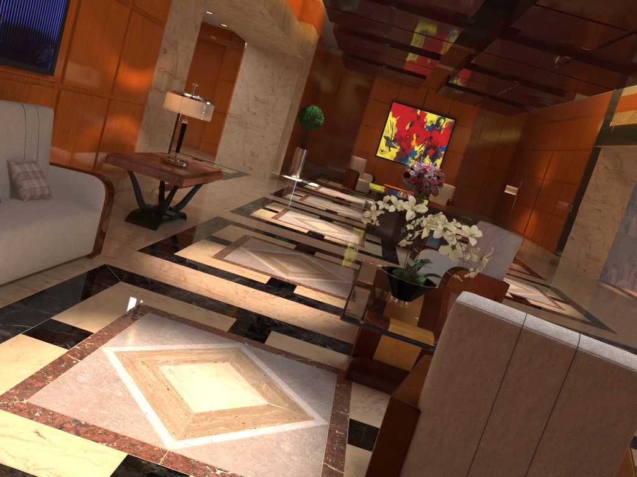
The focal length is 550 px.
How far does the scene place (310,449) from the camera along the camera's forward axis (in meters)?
2.35

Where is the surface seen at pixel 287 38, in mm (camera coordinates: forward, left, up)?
(9859, 562, 3183)

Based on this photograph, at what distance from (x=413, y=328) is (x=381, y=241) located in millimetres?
5627

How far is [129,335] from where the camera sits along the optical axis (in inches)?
113

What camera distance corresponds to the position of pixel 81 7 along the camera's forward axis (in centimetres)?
406

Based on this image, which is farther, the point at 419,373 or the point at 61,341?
the point at 61,341

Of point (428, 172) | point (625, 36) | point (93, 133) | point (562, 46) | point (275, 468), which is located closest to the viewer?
point (275, 468)

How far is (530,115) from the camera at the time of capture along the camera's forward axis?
59.2ft

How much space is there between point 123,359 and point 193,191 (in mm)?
3300

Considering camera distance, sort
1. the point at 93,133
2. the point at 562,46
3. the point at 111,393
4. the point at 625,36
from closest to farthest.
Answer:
the point at 111,393, the point at 93,133, the point at 625,36, the point at 562,46

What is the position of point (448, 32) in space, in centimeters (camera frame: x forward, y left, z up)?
(824, -195, 275)

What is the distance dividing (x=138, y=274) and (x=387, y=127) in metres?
13.5

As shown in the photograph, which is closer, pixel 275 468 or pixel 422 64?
pixel 275 468

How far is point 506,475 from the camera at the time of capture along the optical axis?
160 cm

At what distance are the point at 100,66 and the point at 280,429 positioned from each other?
347 centimetres

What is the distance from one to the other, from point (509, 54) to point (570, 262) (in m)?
5.58

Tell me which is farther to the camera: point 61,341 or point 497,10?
point 497,10

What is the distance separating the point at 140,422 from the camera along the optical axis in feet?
7.15

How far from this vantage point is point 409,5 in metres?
7.80

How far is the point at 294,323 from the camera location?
3782 millimetres

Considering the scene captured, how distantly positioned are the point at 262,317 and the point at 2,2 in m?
2.47

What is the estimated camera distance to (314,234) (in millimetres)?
7328

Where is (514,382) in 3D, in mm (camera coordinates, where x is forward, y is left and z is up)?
(1554, -553, -470)
